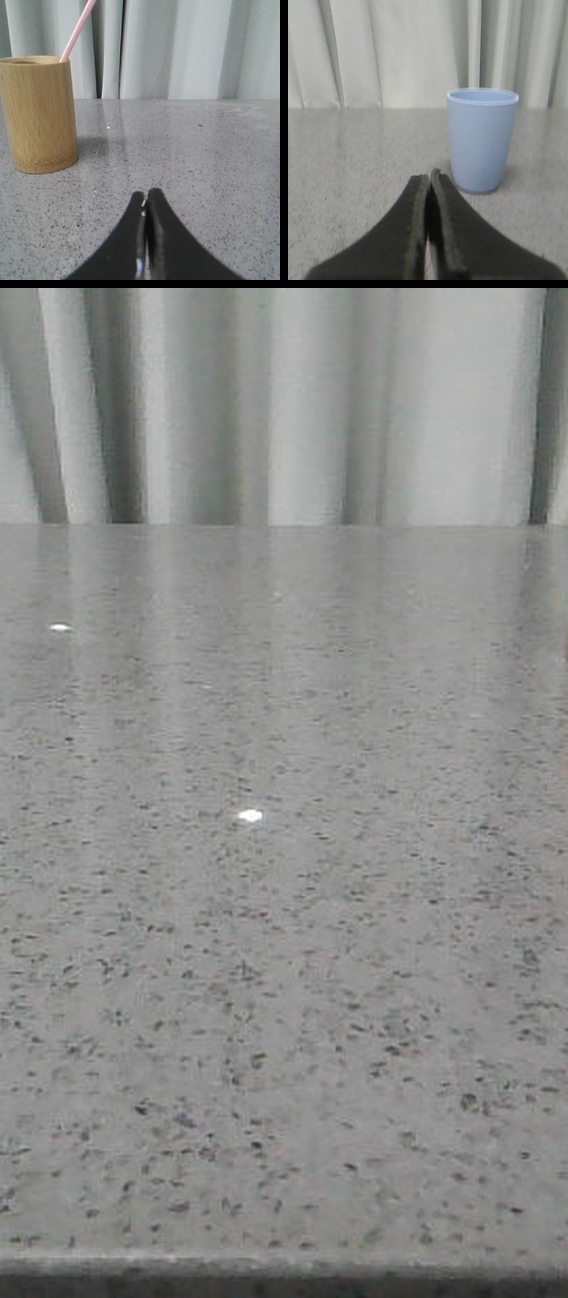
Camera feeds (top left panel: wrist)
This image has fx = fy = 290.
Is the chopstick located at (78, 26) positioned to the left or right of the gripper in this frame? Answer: I'm going with left.
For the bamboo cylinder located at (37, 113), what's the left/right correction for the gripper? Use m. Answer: Close to 0.122 metres to the left.
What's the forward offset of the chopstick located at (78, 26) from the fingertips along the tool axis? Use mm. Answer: About 255 millimetres.
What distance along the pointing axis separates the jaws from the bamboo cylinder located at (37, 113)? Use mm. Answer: Estimated 201 millimetres.
